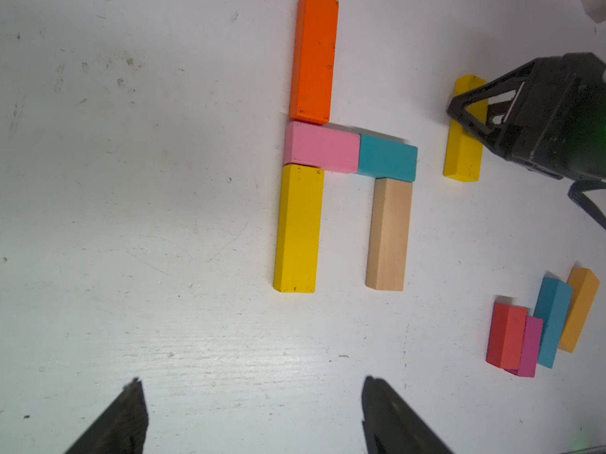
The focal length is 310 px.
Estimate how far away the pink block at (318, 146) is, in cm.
24.9
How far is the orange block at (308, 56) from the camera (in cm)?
24.0
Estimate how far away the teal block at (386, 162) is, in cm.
24.3
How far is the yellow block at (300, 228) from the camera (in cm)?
23.4
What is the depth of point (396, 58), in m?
0.268
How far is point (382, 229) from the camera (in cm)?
25.5
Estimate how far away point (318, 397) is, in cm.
25.5
